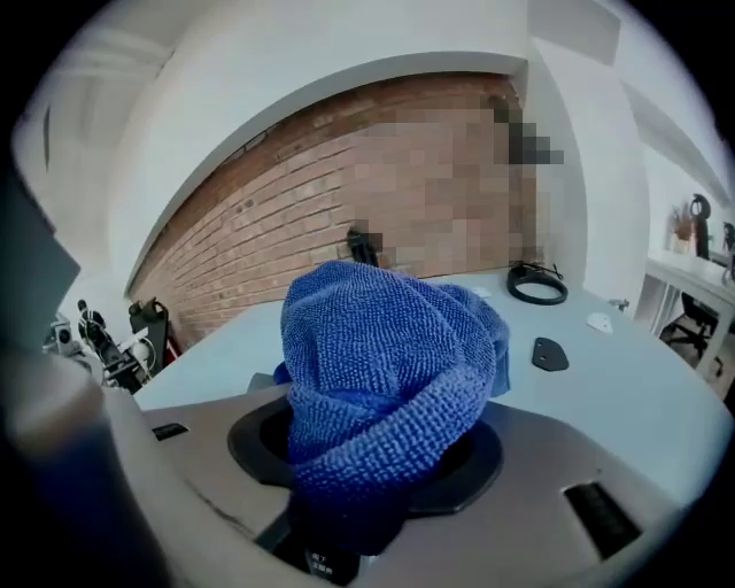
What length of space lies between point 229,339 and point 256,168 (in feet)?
2.146

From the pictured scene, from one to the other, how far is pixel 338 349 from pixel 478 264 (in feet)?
1.991

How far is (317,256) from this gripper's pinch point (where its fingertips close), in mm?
582

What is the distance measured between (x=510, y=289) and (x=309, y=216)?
65.5 centimetres

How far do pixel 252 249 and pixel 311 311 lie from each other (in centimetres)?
79.8

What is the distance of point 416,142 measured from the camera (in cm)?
42.2

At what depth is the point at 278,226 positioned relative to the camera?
61.4 cm

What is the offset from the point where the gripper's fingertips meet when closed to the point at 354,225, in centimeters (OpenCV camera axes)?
(-3.8, -27.6, 45.2)

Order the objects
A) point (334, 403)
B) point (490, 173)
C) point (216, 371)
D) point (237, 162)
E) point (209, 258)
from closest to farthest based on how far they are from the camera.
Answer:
point (334, 403) → point (216, 371) → point (490, 173) → point (237, 162) → point (209, 258)

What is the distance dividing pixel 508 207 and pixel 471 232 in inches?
6.04

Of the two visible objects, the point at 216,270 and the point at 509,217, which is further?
the point at 216,270

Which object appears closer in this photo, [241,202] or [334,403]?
[334,403]

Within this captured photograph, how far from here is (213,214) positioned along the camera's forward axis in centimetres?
65.0

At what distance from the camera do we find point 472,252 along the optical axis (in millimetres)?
510

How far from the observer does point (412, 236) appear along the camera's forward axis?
0.534m

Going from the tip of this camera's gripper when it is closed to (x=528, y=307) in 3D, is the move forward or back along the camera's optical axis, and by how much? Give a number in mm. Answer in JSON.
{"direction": "forward", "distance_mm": 176}

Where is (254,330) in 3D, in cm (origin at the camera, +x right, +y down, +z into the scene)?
(-36.2, 12.1, 49.1)

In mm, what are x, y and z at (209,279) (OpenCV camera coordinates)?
(-925, -74, 809)

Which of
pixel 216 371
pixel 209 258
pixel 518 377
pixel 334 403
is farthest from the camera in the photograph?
pixel 209 258

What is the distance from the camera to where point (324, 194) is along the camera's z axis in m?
0.538

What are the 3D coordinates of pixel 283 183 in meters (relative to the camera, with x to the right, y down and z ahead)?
(-0.314, -0.406, 0.546)

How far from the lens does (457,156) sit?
0.412 m

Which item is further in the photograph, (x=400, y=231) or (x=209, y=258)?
(x=209, y=258)

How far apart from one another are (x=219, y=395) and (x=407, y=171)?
730mm

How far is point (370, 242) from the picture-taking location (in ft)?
1.632

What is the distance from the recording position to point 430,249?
0.538 m

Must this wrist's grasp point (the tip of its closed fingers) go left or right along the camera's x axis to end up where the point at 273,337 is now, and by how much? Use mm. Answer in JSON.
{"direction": "left", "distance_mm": 241}
